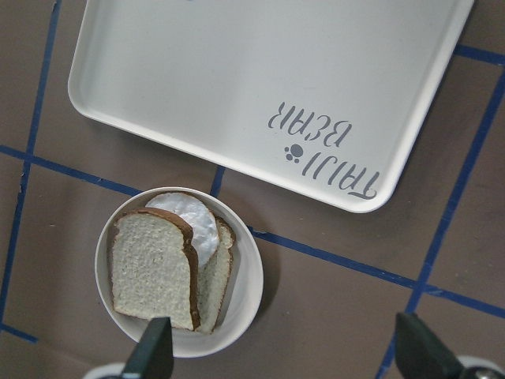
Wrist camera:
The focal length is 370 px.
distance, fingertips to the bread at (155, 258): 26.3 centimetres
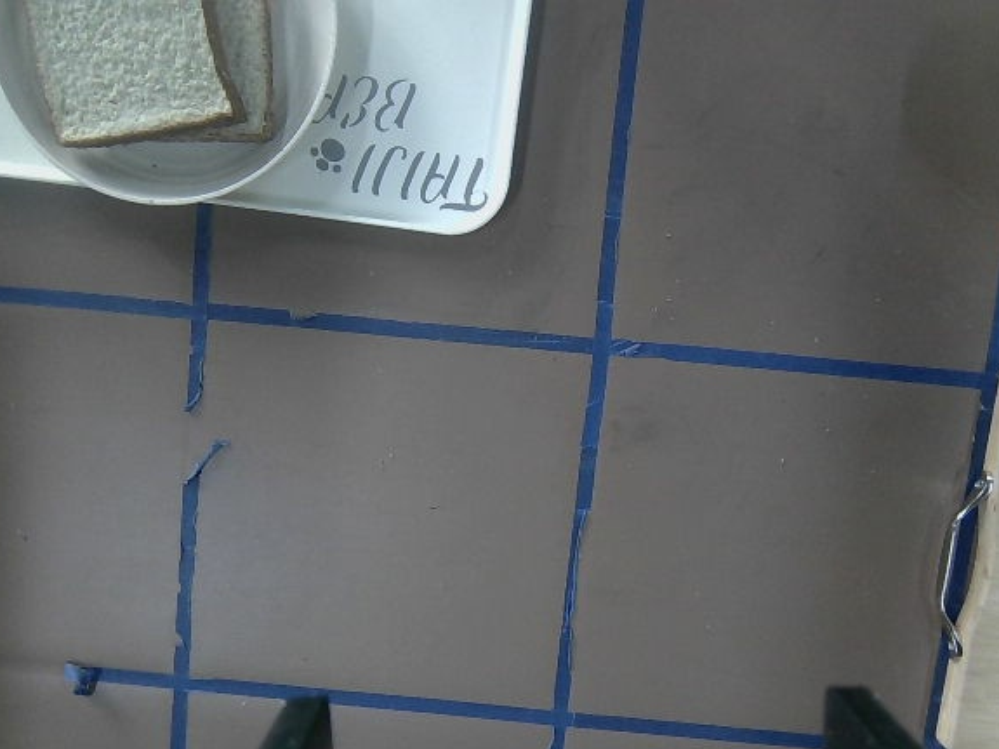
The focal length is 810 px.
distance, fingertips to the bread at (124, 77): 43.5 centimetres
